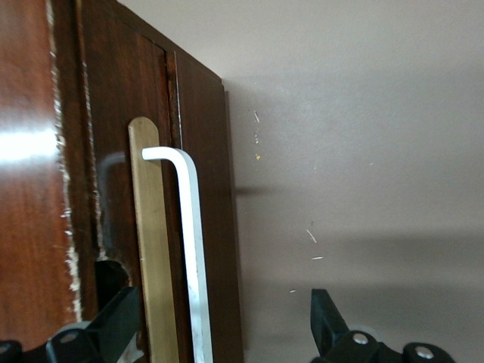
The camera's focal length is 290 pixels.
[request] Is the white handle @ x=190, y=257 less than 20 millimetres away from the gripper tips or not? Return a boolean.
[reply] False
